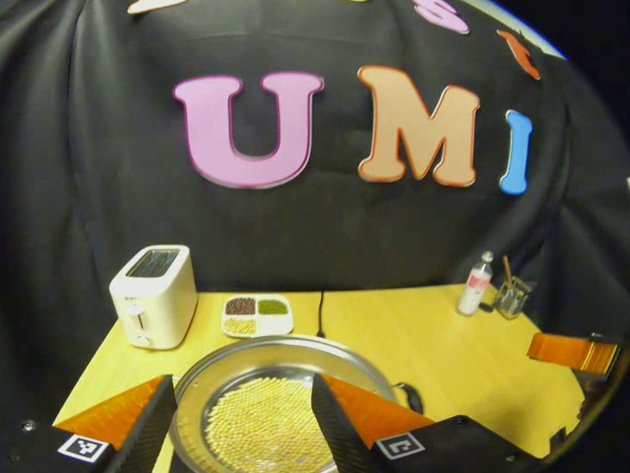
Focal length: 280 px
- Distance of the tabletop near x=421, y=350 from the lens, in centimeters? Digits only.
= 52.5
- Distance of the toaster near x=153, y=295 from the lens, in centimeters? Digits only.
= 38.2
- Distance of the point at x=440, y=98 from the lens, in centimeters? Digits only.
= 53.2
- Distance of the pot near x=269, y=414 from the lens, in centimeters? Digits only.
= 29.7
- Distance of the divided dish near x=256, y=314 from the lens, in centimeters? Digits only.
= 57.0
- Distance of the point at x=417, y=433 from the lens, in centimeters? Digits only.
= 6.9
